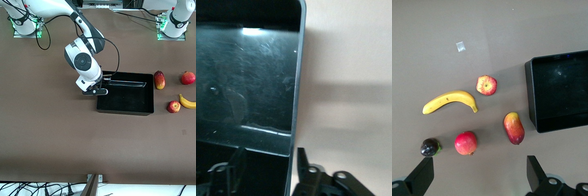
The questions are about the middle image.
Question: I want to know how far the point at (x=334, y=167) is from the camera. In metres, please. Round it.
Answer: 0.28 metres

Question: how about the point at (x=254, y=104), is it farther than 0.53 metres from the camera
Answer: no

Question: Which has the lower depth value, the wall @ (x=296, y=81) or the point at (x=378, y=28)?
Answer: the wall @ (x=296, y=81)

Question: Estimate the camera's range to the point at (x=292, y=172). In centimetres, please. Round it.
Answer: 29 centimetres

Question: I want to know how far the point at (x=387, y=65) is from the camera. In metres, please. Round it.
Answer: 0.23 metres

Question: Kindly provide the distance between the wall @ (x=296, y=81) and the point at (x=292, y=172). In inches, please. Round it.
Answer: 8 inches

